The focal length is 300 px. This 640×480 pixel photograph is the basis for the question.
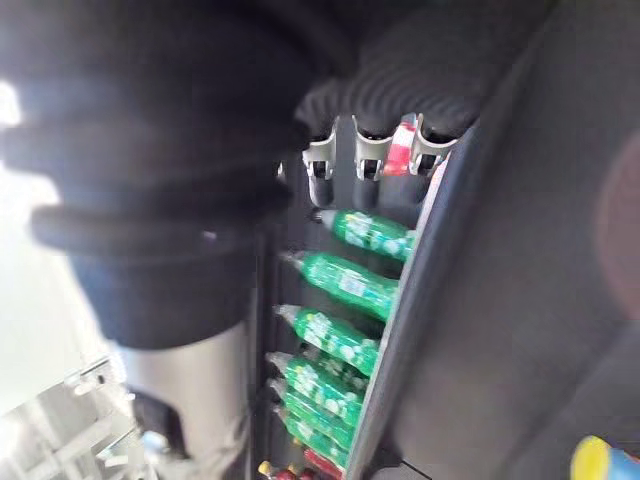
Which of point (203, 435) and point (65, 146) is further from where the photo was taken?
point (203, 435)

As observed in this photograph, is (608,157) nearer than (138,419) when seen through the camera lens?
No

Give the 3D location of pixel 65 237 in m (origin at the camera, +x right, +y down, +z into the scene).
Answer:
(-0.040, -0.002, 0.049)

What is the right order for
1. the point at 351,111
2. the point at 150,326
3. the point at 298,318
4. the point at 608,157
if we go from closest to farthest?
the point at 150,326 < the point at 351,111 < the point at 608,157 < the point at 298,318

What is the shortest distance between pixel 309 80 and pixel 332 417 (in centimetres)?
58.4

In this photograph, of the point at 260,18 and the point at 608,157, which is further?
the point at 608,157

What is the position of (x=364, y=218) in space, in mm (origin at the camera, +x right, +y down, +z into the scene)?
(80, -51, 461)

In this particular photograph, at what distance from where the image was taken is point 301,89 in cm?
5.4

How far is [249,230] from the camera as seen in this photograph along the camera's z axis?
5.9 centimetres

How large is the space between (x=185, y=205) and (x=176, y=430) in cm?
5.3

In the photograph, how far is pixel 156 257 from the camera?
0.051m

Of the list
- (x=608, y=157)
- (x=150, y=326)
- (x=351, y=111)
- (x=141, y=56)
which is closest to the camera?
(x=141, y=56)

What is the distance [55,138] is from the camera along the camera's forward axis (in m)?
0.043

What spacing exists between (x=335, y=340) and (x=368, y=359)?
6.2 centimetres

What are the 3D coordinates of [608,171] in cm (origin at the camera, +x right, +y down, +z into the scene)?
(34.1, -9.2, 34.2)

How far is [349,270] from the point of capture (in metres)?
0.467

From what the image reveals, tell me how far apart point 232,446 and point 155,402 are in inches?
0.95

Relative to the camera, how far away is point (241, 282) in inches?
2.52

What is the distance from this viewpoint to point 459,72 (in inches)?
2.58

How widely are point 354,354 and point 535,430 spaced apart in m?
0.339

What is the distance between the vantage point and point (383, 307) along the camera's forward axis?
425 mm

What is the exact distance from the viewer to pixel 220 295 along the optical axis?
2.43 inches
